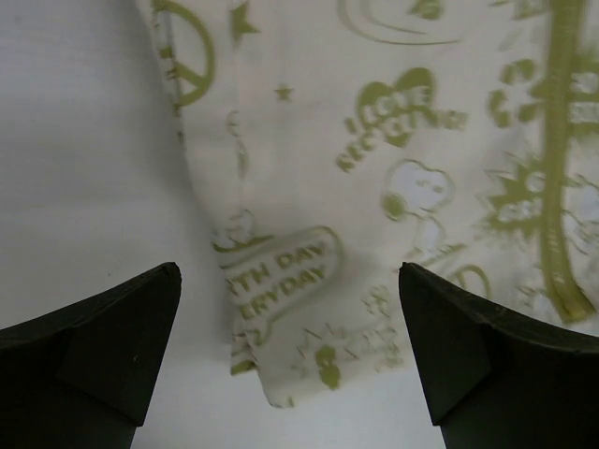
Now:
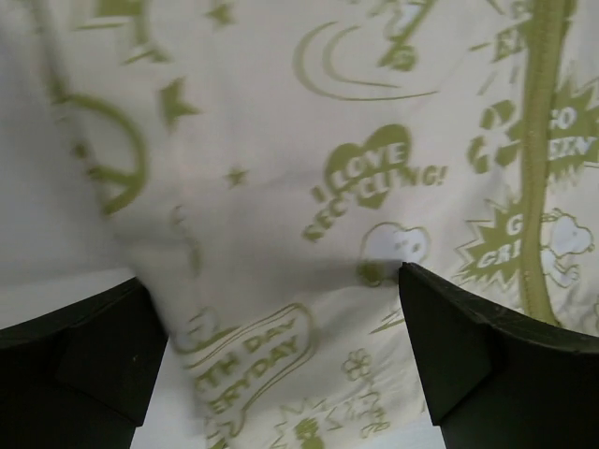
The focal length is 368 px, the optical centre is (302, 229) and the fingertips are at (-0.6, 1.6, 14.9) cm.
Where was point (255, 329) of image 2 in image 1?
[286, 245]
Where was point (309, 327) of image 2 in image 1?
[336, 254]
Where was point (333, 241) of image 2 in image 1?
[362, 173]
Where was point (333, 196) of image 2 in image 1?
[364, 129]
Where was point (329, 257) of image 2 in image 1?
[358, 188]
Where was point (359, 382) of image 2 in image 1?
[378, 316]
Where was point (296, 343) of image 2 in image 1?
[324, 271]
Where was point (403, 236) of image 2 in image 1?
[426, 175]
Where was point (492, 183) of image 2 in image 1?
[513, 138]
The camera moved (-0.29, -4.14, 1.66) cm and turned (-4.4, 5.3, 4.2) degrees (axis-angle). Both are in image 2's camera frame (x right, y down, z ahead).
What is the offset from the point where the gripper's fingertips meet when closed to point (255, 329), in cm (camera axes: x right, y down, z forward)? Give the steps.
In image 1: (286, 245)
Lens distortion: small
With the camera's turn undone = (286, 245) rotated by (4.4, -5.3, -4.2) degrees = (252, 219)
Disparity in y = 219 - 329 = -110 px
Pixels from centre = 219 - 229 = -10 px
Depth = (focal length · move down - pixels from centre · move ahead) / disparity = (368 · (-4.14) - (-10) · 1.66) / (-110) = (-1523.52 - (-16.6)) / (-110) = -1506.92 / (-110) = 13.7 cm
Right of the camera = (x - centre x) · depth / focal length = (255 - 302) · 13.7 / 368 = -1.7 cm
Down from the camera = (y - centre y) · depth / focal length = (329 - 229) · 13.7 / 368 = 3.7 cm
From the fingertips = (right, down, depth) - fingertips = (-1.7, 3.7, 13.7) - (-0.6, 1.6, 14.9) = (-1.1, 2.1, -1.2) cm
Between the fingers? yes
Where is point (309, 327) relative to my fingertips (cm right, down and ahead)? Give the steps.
In image 1: (336, 254)
Lens distortion: small
With the camera's turn undone = (336, 254) rotated by (4.4, -5.3, -4.2) degrees = (303, 224)
Disparity in y = 224 - 327 = -103 px
Pixels from centre = 224 - 229 = -5 px
Depth = (focal length · move down - pixels from centre · move ahead) / disparity = (368 · (-4.14) - (-5) · 1.66) / (-103) = (-1523.52 - (-8.3)) / (-103) = -1515.22 / (-103) = 14.7 cm
Right of the camera = (x - centre x) · depth / focal length = (309 - 302) · 14.7 / 368 = 0.3 cm
Down from the camera = (y - centre y) · depth / focal length = (327 - 229) · 14.7 / 368 = 3.9 cm
From the fingertips = (right, down, depth) - fingertips = (0.3, 3.9, 14.7) - (-0.6, 1.6, 14.9) = (0.9, 2.3, -0.2) cm
Between the fingers? maybe
